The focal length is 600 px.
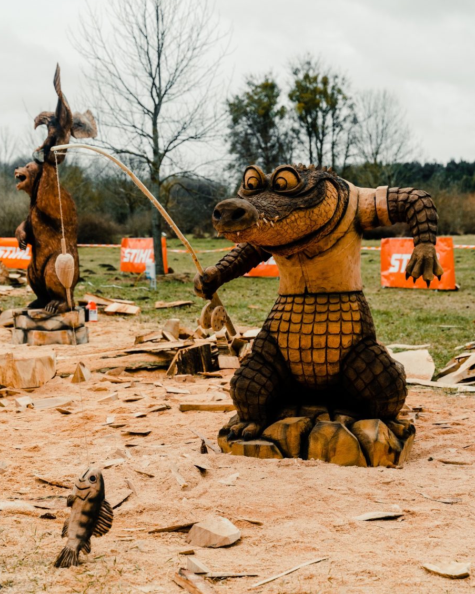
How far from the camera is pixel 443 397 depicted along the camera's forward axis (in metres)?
4.71

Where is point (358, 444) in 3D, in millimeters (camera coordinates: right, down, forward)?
(575, 703, 2847)

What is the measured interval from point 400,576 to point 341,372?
1.34 m

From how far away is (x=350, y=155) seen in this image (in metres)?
26.5

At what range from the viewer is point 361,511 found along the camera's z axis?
232 centimetres

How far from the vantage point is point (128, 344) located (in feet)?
23.1

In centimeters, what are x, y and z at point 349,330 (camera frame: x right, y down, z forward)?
(56, 17, 301)

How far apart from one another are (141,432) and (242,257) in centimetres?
126

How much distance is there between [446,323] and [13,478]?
671 centimetres

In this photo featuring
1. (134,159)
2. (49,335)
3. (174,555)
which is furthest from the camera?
(134,159)

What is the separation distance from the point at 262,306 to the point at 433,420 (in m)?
6.56

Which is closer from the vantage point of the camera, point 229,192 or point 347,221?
point 347,221

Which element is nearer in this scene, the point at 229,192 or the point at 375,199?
the point at 375,199

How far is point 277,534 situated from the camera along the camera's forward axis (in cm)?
212

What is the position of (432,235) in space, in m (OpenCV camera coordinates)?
(0.89, -0.28, 2.74)

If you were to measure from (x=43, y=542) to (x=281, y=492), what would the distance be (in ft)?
3.17

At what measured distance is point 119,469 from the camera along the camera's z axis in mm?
2868

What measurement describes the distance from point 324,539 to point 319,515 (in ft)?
0.73

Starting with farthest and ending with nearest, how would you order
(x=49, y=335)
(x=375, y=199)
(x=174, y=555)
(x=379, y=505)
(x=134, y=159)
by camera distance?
(x=134, y=159) > (x=49, y=335) > (x=375, y=199) > (x=379, y=505) > (x=174, y=555)

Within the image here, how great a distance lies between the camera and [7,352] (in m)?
5.24

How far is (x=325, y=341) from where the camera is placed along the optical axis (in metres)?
3.00

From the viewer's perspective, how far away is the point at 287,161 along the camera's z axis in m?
23.4

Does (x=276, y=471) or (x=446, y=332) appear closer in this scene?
(x=276, y=471)
